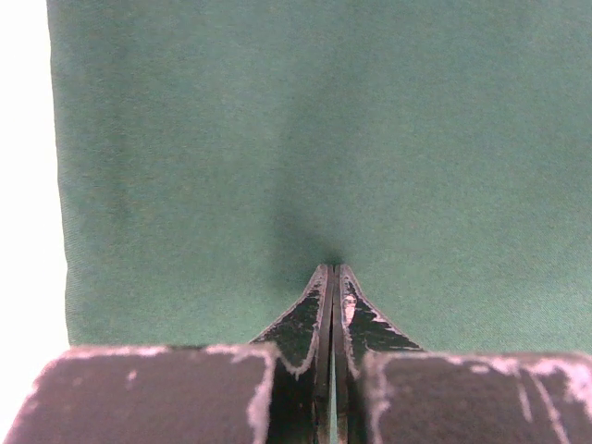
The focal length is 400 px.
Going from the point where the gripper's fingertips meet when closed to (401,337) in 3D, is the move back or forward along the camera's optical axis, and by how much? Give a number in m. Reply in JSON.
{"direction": "back", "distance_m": 0.068}

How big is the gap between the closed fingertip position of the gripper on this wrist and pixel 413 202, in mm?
40

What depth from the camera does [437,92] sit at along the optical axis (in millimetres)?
129

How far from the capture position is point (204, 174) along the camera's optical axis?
0.140 m

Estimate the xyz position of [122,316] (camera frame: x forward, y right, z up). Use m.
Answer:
(0.158, -0.065, -0.036)

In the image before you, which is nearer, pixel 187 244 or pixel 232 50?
pixel 232 50

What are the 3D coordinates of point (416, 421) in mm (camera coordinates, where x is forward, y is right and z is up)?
(29, 9, -15)

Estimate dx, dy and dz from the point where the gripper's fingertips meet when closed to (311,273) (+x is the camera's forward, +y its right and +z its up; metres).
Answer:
(0.005, -0.008, -0.001)

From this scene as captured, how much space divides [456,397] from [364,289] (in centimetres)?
12.7

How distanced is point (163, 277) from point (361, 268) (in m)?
0.073

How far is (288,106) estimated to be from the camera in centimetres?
13.1

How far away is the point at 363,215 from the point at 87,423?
122mm

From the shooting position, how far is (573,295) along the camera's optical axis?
0.517ft

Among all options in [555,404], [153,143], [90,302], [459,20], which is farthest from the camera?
[90,302]

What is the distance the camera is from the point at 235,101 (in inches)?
5.15

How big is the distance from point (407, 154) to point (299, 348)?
3.44 inches

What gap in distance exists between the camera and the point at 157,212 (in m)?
0.144

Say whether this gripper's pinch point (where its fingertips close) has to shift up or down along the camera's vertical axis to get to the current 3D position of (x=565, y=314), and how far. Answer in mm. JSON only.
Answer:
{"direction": "down", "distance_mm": 21}

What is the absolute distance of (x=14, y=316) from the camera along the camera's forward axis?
160mm

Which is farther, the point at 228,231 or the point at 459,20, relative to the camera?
the point at 228,231

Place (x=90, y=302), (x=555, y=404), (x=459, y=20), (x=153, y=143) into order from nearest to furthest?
(x=555, y=404) → (x=459, y=20) → (x=153, y=143) → (x=90, y=302)

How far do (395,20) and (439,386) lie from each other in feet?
0.373

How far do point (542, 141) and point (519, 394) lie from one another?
13.6cm

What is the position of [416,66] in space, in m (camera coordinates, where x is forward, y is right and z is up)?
(0.126, 0.039, 0.051)

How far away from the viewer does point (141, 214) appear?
0.473 feet

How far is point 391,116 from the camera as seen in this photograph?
0.132 metres

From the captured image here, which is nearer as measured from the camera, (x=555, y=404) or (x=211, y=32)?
(x=555, y=404)
